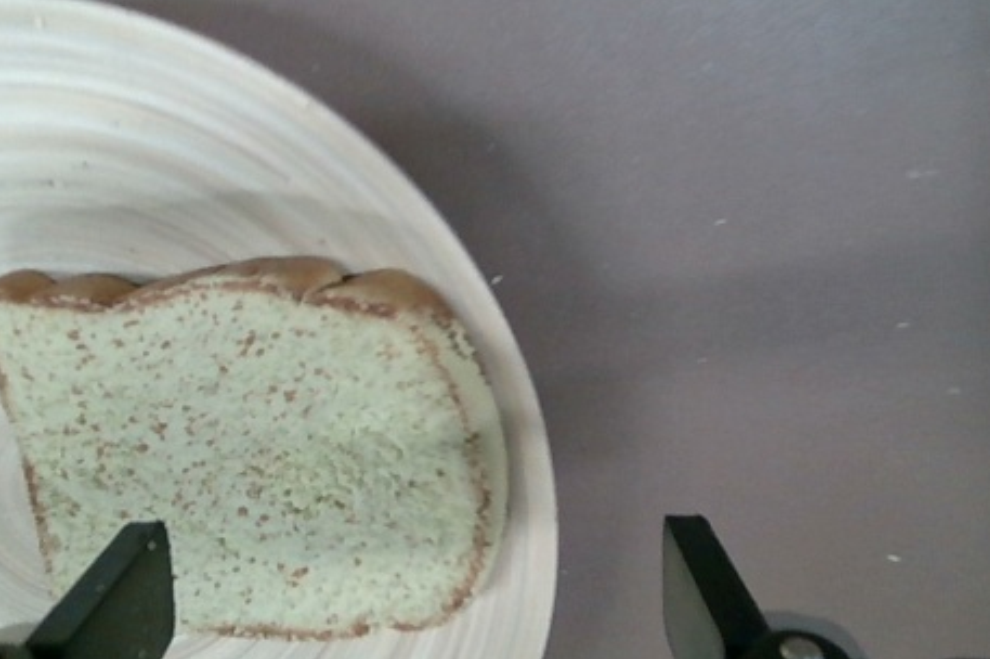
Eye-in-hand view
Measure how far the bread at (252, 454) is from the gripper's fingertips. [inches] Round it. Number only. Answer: 4
